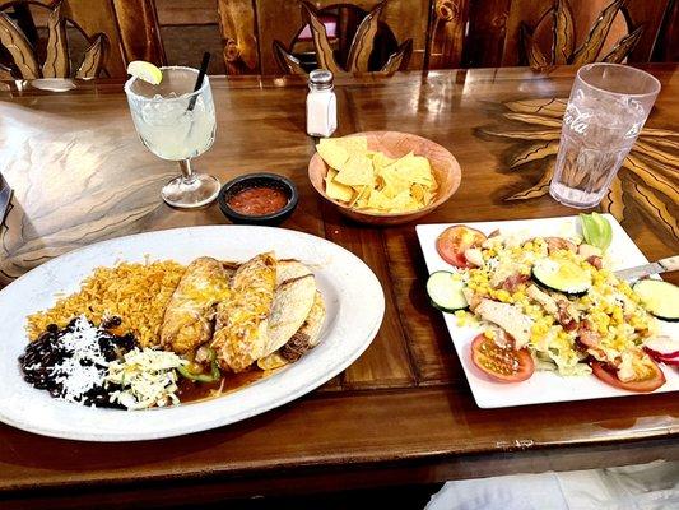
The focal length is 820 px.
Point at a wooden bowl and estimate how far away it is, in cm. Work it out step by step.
Position in the image: (396, 151)
Endpoints: (312, 184), (459, 166)
Apparent span = √((459 − 312)² + (184 − 166)²) = 148 px
Physical span ≈ 15.7 cm
Depth = focal length × physical span / apparent span = 820 × 15.7 / 148 = 87.0 cm
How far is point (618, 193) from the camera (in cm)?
89.0
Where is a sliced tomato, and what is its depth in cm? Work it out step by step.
Position in the image: (629, 385)
Endpoints: (593, 371), (664, 383)
Apparent span = √((664 − 593)² + (383 − 371)²) = 72 px
Physical span ≈ 5.9 cm
Depth = focal length × physical span / apparent span = 820 × 5.9 / 72 = 67.2 cm
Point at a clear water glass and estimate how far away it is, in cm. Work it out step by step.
Position in the image: (600, 130)
Endpoints: (567, 204), (627, 66)
Apparent span = √((627 − 567)² + (204 − 66)²) = 150 px
Physical span ≈ 15.8 cm
Depth = focal length × physical span / apparent span = 820 × 15.8 / 150 = 86.4 cm
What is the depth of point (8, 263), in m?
0.795
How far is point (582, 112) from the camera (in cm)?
84.9
